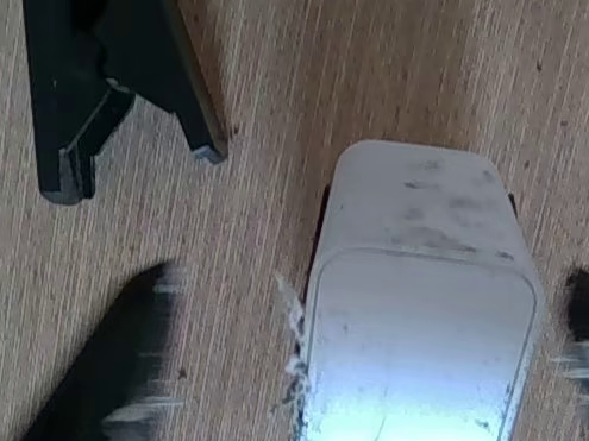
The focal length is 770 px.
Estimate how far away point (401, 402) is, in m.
0.09
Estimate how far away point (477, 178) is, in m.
0.11
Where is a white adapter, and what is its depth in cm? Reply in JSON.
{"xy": [419, 360], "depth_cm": 9.0}
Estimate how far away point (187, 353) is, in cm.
15.6
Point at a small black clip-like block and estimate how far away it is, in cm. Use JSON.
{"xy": [102, 38], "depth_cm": 12.6}
